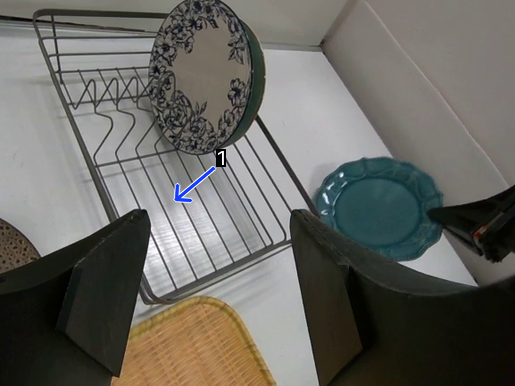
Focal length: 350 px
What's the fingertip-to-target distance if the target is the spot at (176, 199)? About 37.1 cm.
